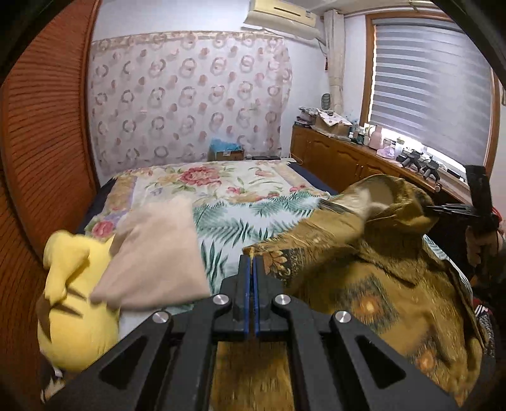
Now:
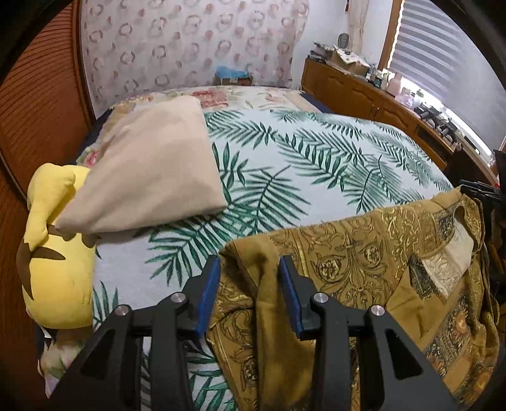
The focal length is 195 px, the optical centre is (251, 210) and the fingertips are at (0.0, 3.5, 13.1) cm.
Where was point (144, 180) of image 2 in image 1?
[153, 275]
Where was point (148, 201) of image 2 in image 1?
[157, 290]
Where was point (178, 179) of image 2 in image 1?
[177, 277]
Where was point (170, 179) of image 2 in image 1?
[172, 277]
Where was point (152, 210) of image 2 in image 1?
[160, 296]
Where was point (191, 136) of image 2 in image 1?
[185, 245]
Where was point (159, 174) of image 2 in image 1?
[163, 273]
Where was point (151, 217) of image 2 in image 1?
[159, 301]
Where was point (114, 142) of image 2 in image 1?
[128, 239]
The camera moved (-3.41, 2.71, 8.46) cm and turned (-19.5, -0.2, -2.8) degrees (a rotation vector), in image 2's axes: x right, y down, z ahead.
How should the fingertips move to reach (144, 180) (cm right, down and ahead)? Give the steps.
Match in image 1: (153, 275)
Lens distortion: too large to triangulate
Depth by eye: about 14.8 cm
Right of the camera: about -9.3 cm
Down from the camera: about -2.6 cm
From the fingertips = (right, down, depth) - fingertips = (-9.3, -2.6, 14.8) - (0.0, 3.5, 13.1) = (-9.3, -6.1, 1.7) cm
Between the fingers? no
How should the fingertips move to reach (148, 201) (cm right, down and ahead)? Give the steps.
Match in image 1: (157, 290)
Lens distortion: too large to triangulate
Depth by eye: about 14.6 cm
Right of the camera: about -8.6 cm
Down from the camera: about -0.7 cm
From the fingertips = (right, down, depth) - fingertips = (-8.6, -0.7, 14.6) - (0.0, 3.5, 13.1) = (-8.6, -4.2, 1.5) cm
Between the fingers? no
